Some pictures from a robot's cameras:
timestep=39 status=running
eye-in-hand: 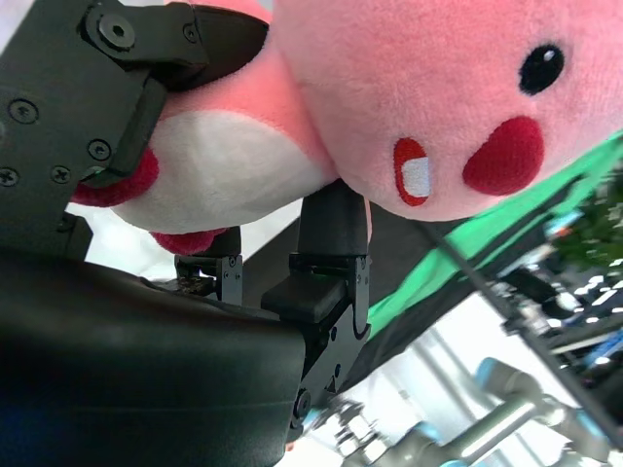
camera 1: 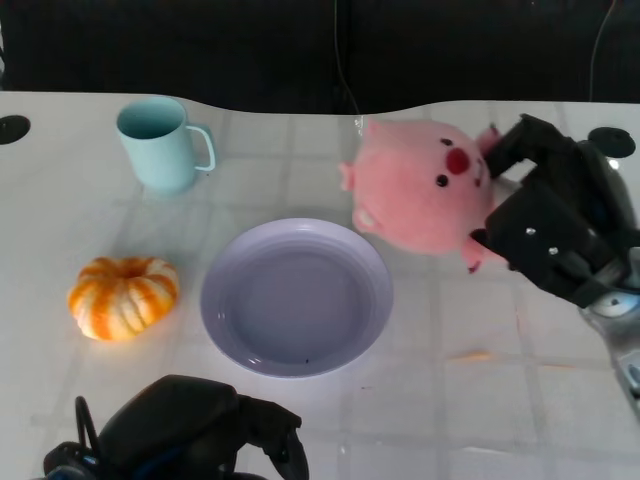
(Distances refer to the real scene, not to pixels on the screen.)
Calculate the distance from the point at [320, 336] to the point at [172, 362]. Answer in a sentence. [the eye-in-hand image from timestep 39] The vector from the point at [320, 336] to the point at [172, 362] has a length of 56 mm.
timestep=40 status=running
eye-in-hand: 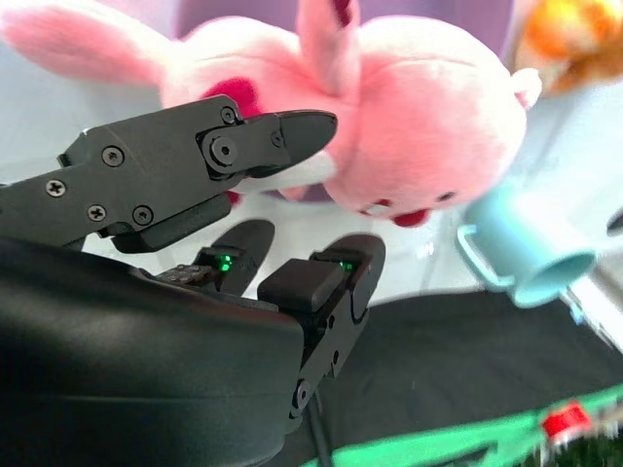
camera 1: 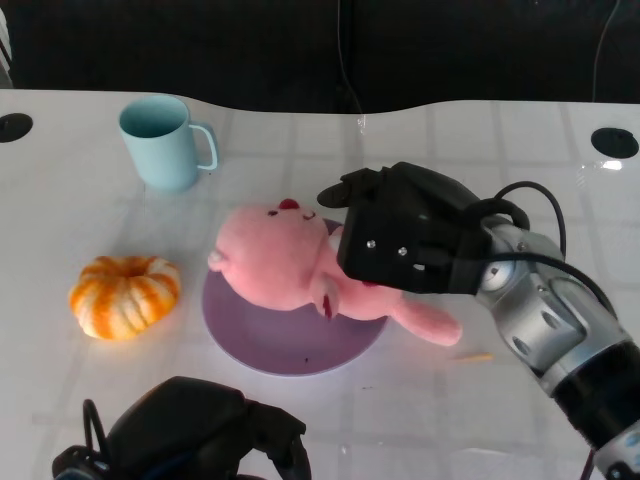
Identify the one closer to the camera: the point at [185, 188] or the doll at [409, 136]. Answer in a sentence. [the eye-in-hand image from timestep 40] The point at [185, 188] and the doll at [409, 136] differ in depth, and the closer of them is the point at [185, 188].
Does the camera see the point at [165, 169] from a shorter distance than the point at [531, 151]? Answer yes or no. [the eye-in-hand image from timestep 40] Yes
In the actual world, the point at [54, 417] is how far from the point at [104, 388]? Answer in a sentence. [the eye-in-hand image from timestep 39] The distance of the point at [54, 417] from the point at [104, 388] is about 7 mm.
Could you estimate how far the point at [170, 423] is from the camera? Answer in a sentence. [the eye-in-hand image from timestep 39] Relative to the camera, the point at [170, 423] sits at a depth of 62 mm.
